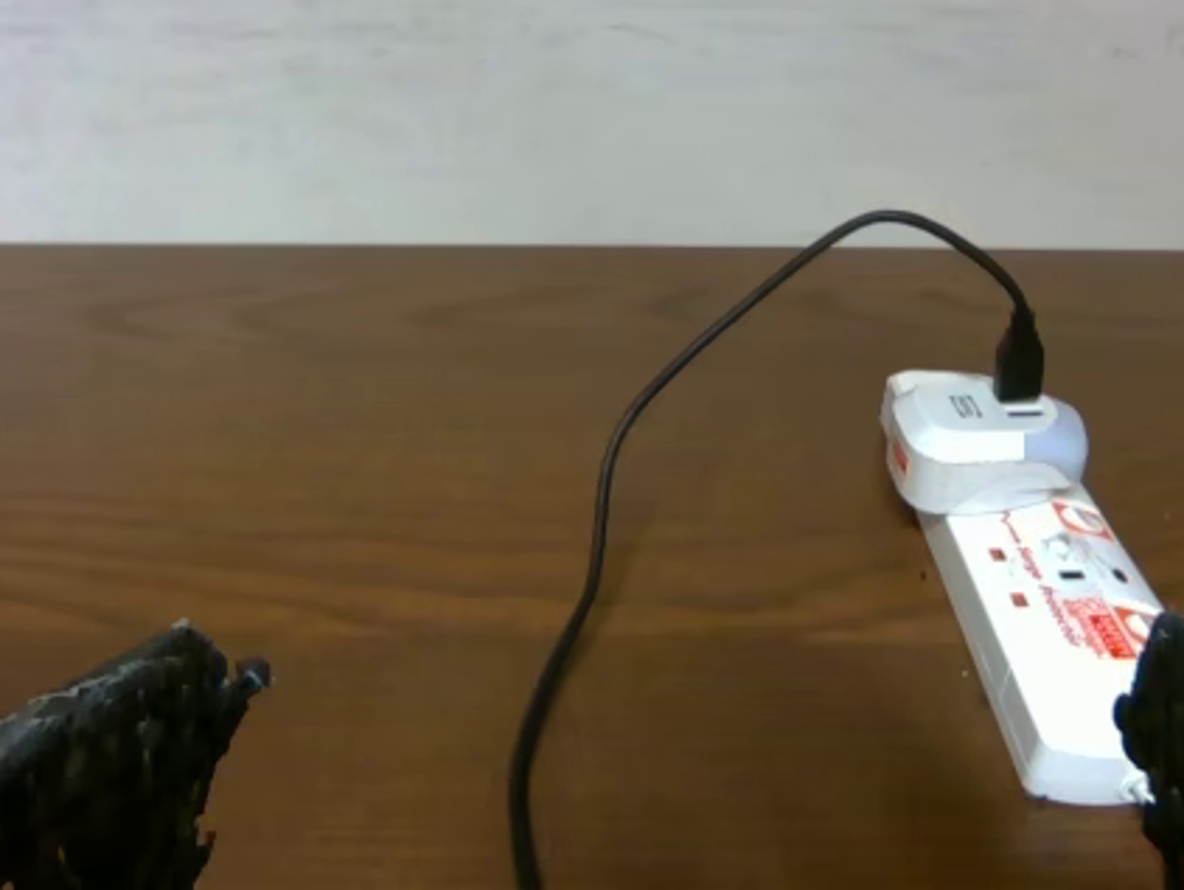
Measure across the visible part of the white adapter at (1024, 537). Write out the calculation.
Physical size: about 15.7 cm
Edge pixels: (956, 375), (1135, 799)
Size in the image = sqrt((1135 - 956)^2 + (799 - 375)^2) = 460 px
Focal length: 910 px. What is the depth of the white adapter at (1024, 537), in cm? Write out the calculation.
Distance from the camera = focal length * physical size / size in the image = 910 * 15.7 / 460 = 31.1 cm
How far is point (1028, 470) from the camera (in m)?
0.335
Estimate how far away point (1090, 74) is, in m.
0.564
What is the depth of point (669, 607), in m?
0.337
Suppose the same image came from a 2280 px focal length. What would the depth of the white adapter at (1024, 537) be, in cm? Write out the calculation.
Distance from the camera = focal length * physical size / size in the image = 2280 * 15.7 / 460 = 77.8 cm
